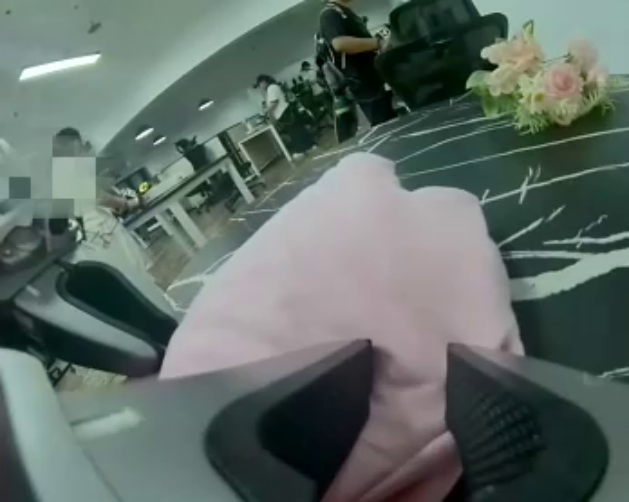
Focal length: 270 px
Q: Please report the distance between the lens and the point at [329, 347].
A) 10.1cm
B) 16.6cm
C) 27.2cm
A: A) 10.1cm
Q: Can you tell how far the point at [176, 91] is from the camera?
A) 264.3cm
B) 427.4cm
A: B) 427.4cm
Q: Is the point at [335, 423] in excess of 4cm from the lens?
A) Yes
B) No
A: A) Yes
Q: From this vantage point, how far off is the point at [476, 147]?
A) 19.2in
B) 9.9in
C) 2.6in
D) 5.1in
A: B) 9.9in
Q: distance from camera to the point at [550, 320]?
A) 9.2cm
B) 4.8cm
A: A) 9.2cm
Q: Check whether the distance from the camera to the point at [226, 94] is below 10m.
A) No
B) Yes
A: B) Yes
